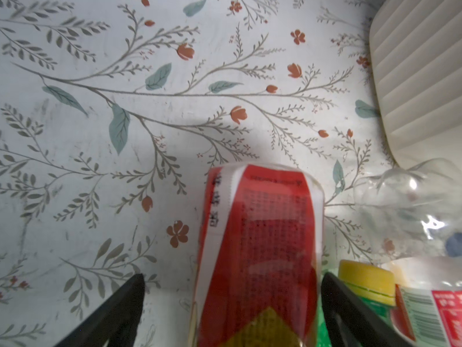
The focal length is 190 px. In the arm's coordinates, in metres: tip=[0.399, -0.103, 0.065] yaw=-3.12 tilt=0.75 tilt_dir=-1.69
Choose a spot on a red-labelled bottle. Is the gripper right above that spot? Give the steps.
Red-labelled bottle: pixel (260, 240)
Where the gripper would land: (221, 268)
Error right in the picture ≈ 0.010 m
Error up in the picture ≈ 0.021 m
Picture right, in the arm's axes = (cos(yaw), sin(yaw)) = (cos(-3.12), sin(-3.12)) = (-1.000, -0.022)
Picture up, in the arm's axes = (-sin(yaw), cos(yaw)) = (0.022, -1.000)
Move = error right × picture right + error up × picture up = 0.010 × (-1.000, -0.022) + 0.021 × (0.022, -1.000) = (-0.010, -0.021) m
New position = tip + move = (0.399, -0.103) + (-0.010, -0.021) = (0.389, -0.124) m
Distance to move = √((-0.010)² + (-0.021)²) = 0.023 m
Lined up (within 0.02 m)? 0.023 ≥ 0.02, so no
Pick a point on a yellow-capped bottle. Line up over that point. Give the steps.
Yellow-capped bottle: pixel (365, 279)
Where the gripper would land: (221, 268)
Error right in the picture ≈ 0.080 m
Error up in the picture ≈ -0.002 m
Picture right, in the arm's axes = (cos(yaw), sin(yaw)) = (cos(-3.12), sin(-3.12)) = (-1.000, -0.022)
Picture up, in the arm's axes = (-sin(yaw), cos(yaw)) = (0.022, -1.000)
Move = error right × picture right + error up × picture up = 0.080 × (-1.000, -0.022) + (-0.002) × (0.022, -1.000) = (-0.080, 0.000) m
New position = tip + move = (0.399, -0.103) + (-0.080, 0.000) = (0.319, -0.103) m
Distance to move = √((-0.080)² + 0.000²) = 0.080 m
Already lined up (within 0.02 m)? 0.080 ≥ 0.02, so no
